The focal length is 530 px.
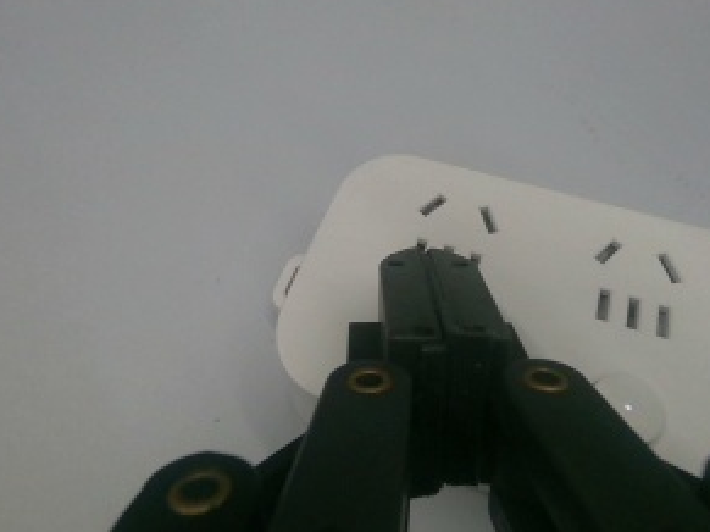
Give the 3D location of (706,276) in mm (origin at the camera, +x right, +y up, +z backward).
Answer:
(80, -2, -118)

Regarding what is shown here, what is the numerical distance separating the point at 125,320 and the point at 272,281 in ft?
0.14

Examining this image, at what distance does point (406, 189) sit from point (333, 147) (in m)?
0.06

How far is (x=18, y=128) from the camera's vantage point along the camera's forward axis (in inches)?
7.57

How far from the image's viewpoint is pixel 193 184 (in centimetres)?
17.7

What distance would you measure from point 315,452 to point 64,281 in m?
0.13

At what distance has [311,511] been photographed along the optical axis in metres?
0.05

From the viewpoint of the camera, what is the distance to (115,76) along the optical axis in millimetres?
206

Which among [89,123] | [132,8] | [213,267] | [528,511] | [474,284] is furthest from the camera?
[132,8]

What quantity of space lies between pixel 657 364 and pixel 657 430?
0.01 meters

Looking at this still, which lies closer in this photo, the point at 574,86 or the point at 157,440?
the point at 157,440

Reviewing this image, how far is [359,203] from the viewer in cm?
13.1

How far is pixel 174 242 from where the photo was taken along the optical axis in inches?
6.50

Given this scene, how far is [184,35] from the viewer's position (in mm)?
217

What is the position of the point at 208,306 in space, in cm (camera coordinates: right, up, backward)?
(-4.2, -1.2, -15.4)

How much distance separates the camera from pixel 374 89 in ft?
0.65

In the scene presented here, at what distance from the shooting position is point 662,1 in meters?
0.22

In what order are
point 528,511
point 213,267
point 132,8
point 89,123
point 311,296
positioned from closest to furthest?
point 528,511
point 311,296
point 213,267
point 89,123
point 132,8

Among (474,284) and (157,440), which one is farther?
(157,440)

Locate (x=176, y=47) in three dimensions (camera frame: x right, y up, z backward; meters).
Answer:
(-0.072, 0.088, -0.214)

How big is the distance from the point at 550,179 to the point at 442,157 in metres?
0.04

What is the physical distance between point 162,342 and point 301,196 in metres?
0.06

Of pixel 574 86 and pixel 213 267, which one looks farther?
pixel 574 86
